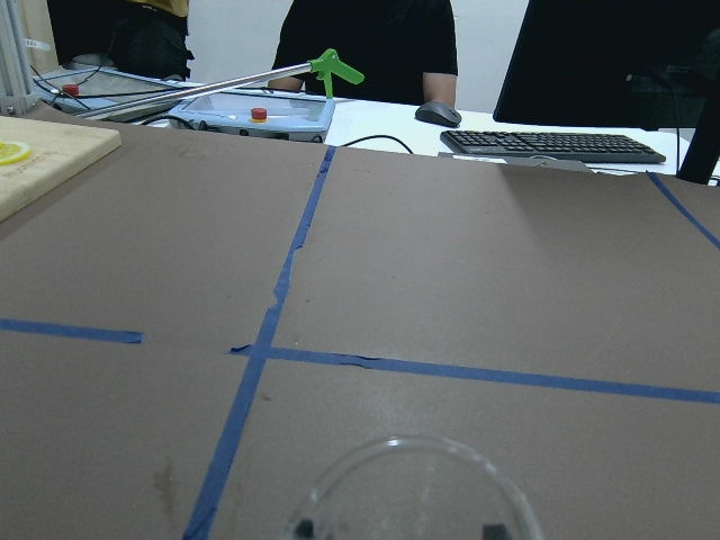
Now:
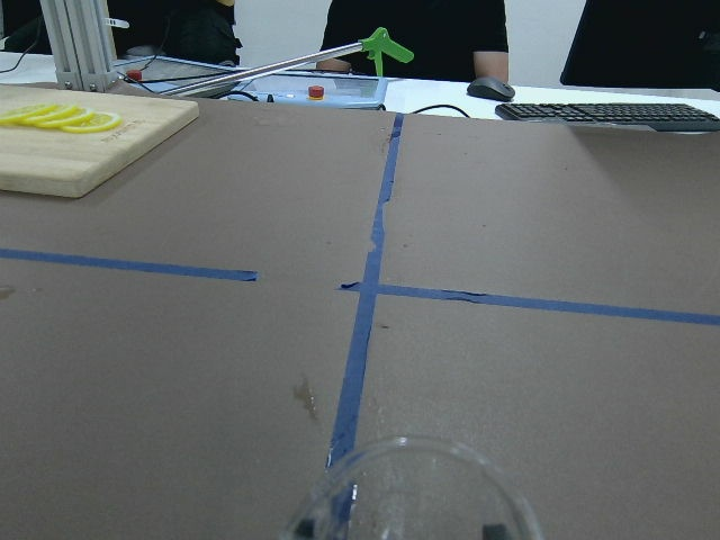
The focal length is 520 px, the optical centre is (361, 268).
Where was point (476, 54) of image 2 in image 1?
[425, 76]
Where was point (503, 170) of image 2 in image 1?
[424, 213]
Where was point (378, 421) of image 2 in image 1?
[237, 514]
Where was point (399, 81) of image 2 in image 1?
[350, 102]
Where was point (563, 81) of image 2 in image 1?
[495, 118]
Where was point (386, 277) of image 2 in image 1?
[280, 338]
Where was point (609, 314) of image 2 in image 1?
[500, 381]
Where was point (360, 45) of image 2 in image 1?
[309, 66]
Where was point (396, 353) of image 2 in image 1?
[273, 431]
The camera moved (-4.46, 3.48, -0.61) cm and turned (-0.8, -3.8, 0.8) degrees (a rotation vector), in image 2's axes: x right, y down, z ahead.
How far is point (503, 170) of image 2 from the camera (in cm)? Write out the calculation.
In image 1: (424, 213)
Lens distortion: small
Corrected for the turn = (424, 213) rotated by (0.8, 3.8, -0.8) degrees = (459, 204)
Parallax in x = 459 - 503 = -44 px
Pixels from centre = 459 - 361 = 98 px
Depth = (focal length * move right - pixels from centre * move ahead) / parallax = (520 * (-4.46) - 98 * (-0.61)) / (-44) = (-2319.2 - (-59.78)) / (-44) = -2259.42 / (-44) = 51.4 cm
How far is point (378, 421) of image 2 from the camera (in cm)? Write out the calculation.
In image 1: (237, 514)
Lens distortion: small
Corrected for the turn = (237, 514) rotated by (0.8, 3.8, -0.8) degrees = (277, 503)
Parallax in x = 277 - 378 = -101 px
Pixels from centre = 277 - 361 = -84 px
Depth = (focal length * move right - pixels from centre * move ahead) / parallax = (520 * (-4.46) - (-84) * (-0.61)) / (-101) = (-2319.2 - 51.24) / (-101) = -2370.44 / (-101) = 23.5 cm
